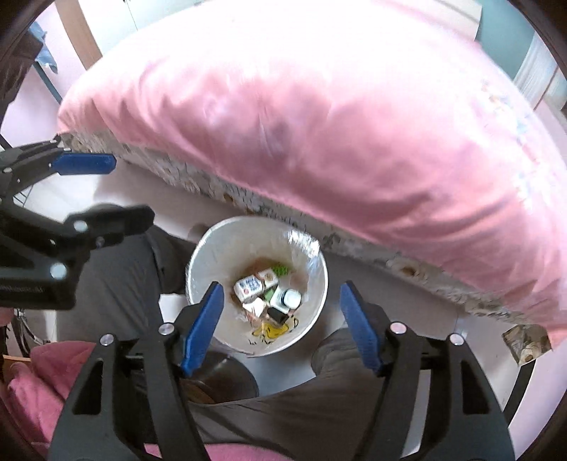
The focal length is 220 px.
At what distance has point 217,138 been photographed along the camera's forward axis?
0.824 feet

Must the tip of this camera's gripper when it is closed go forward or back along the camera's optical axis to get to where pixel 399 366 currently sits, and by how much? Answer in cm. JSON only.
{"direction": "back", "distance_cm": 7.6}

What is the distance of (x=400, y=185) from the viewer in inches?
7.55

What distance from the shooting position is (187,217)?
0.73 metres

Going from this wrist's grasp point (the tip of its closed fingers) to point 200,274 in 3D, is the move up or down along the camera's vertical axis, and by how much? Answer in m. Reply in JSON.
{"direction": "down", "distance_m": 0.045}

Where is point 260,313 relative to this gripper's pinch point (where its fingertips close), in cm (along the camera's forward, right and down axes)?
(43.9, -5.8, 18.6)

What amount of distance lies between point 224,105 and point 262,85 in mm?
52

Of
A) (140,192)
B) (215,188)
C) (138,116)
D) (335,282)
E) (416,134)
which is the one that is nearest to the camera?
(416,134)

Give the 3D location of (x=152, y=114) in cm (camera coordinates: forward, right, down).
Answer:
(25.5, -19.7, -18.1)

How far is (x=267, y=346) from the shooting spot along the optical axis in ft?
1.19

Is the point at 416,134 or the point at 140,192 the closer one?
the point at 416,134

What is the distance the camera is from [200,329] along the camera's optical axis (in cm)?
7.8

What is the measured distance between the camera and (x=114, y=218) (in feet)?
0.29

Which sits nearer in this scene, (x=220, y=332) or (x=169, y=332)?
(x=169, y=332)

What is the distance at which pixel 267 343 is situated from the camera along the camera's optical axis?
1.234ft

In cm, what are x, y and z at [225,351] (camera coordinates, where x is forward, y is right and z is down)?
(57.7, -16.8, 36.0)

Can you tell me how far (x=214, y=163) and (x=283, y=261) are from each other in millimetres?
369

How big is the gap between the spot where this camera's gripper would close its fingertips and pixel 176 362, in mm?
81

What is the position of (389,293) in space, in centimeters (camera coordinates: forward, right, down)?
(60.5, 34.0, 19.0)

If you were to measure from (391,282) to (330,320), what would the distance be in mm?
228

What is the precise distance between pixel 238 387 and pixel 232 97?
59.4 cm

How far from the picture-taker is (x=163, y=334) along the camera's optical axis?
68 millimetres

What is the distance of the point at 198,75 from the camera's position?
220 mm

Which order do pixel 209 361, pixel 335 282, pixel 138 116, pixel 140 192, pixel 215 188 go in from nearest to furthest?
pixel 138 116 → pixel 215 188 → pixel 209 361 → pixel 335 282 → pixel 140 192

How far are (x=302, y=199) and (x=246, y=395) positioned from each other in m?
0.51

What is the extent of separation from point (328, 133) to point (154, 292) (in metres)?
0.34

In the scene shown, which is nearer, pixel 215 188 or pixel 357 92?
pixel 357 92
